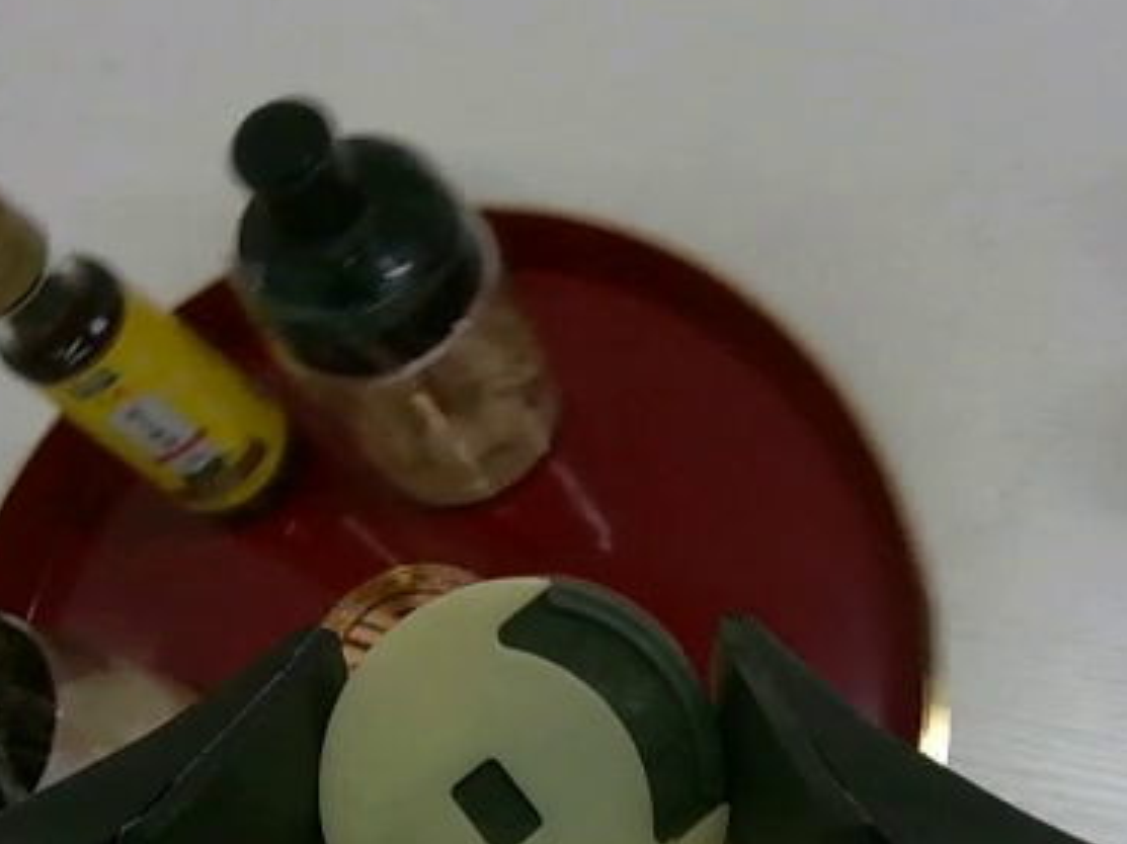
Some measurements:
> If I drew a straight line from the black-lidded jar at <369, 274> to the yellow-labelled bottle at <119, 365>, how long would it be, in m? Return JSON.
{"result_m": 0.076}
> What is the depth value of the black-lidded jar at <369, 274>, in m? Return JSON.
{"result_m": 0.276}
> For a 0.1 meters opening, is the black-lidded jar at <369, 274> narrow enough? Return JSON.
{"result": true}
